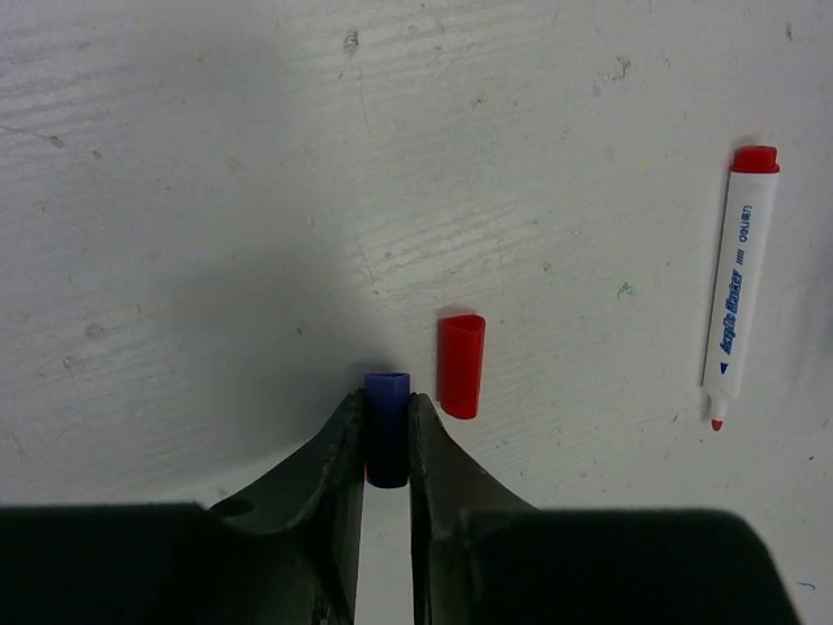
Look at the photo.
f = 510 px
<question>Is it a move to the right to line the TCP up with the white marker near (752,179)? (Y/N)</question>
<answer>Y</answer>
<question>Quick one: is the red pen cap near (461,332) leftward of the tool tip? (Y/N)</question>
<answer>N</answer>
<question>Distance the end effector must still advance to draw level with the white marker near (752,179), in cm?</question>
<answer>5.5</answer>
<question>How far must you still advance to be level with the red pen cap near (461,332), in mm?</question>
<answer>11</answer>
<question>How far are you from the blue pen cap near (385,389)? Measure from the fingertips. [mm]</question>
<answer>16</answer>
